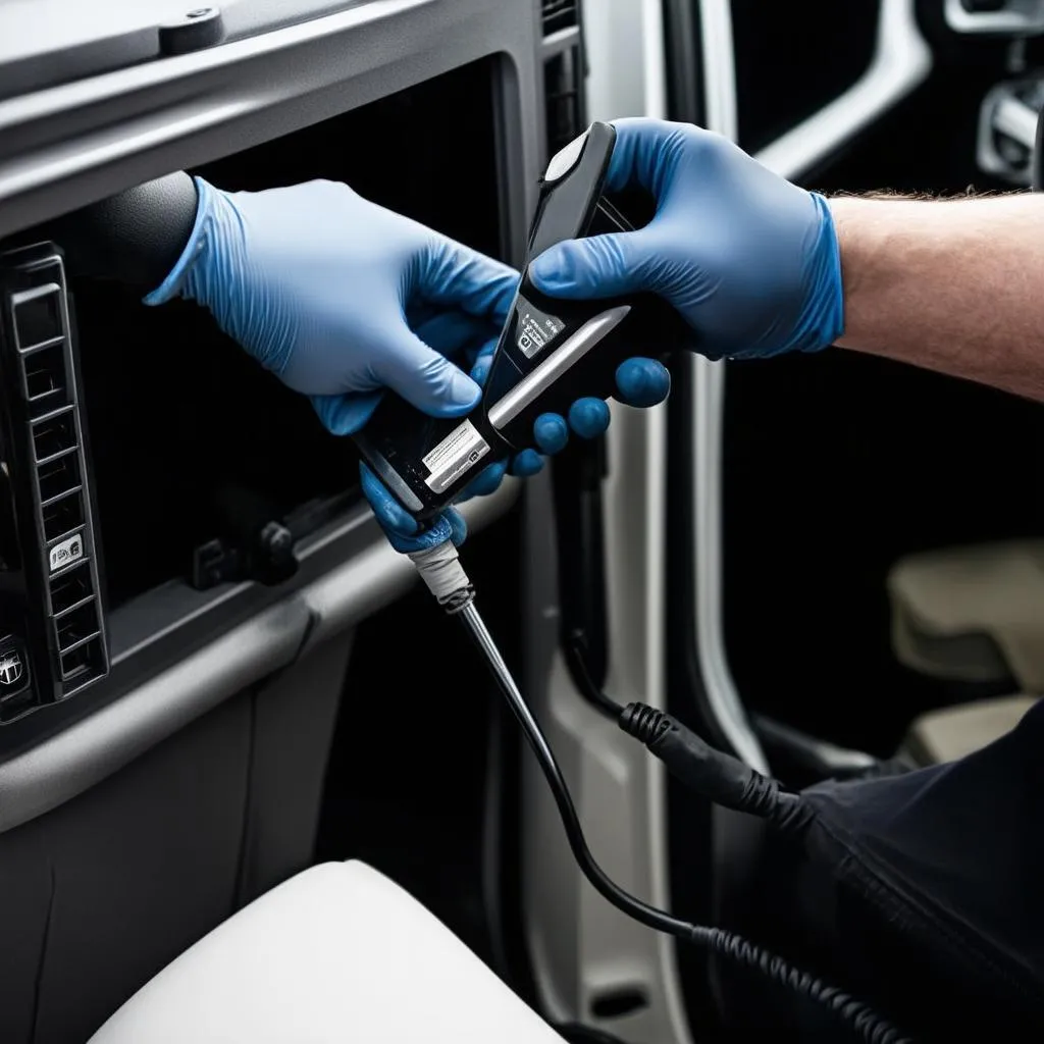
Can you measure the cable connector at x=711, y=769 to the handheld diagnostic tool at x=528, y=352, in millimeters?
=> 226 millimeters
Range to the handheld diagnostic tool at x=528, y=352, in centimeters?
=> 83.9 centimeters
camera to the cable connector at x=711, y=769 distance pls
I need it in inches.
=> 35.9 inches
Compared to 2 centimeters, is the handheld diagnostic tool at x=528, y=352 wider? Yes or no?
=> yes
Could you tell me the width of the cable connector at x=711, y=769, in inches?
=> 0.9 inches
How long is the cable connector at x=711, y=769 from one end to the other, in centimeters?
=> 10.3 centimeters
